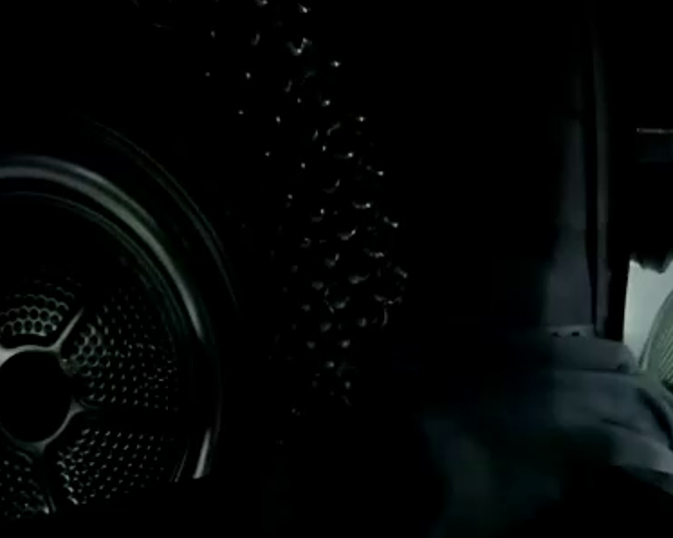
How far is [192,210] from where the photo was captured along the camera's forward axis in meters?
0.382

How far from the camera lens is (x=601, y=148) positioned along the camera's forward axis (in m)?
0.081

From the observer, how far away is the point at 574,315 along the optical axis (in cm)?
10.5

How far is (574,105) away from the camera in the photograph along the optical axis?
0.078 metres

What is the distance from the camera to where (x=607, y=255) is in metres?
0.093

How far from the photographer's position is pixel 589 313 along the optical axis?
101mm

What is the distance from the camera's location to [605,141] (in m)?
0.079

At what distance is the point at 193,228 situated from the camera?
38.2 centimetres
